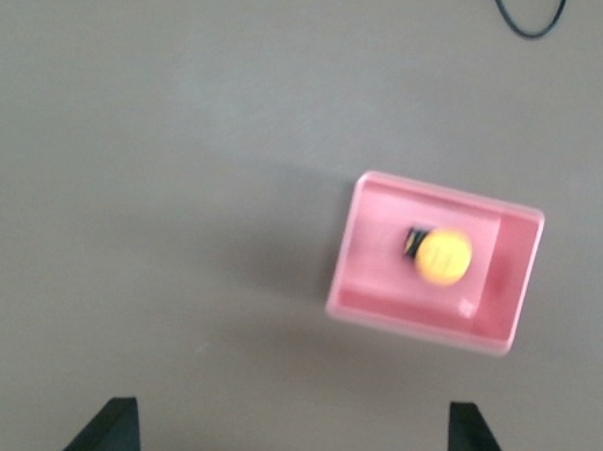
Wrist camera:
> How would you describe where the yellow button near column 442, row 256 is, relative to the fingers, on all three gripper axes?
0.091 metres to the right, 0.010 metres up and 0.218 metres forward
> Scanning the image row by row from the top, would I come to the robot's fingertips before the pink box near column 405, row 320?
no
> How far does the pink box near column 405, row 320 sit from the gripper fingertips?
0.272 metres
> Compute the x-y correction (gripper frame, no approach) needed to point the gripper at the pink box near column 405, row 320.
0.071 metres to the right and 0.050 metres down
